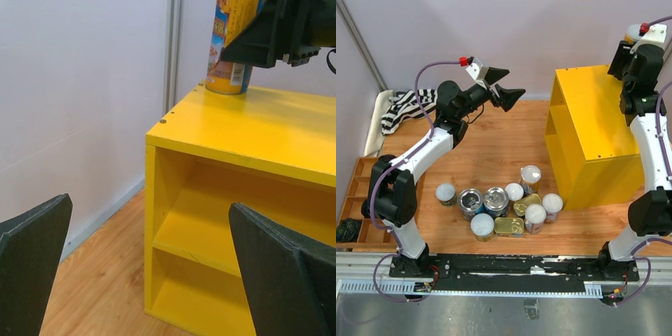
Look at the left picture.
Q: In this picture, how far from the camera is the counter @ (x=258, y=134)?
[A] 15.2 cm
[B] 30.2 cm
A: B
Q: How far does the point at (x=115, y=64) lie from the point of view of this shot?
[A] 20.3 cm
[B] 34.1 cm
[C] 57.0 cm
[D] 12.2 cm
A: C
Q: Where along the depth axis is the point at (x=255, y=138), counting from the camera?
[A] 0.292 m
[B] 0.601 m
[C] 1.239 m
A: A
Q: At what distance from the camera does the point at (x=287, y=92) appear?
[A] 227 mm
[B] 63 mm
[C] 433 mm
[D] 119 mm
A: C
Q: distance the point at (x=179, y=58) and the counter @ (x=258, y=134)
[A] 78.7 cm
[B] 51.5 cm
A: B
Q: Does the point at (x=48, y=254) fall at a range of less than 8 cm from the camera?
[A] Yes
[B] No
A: B
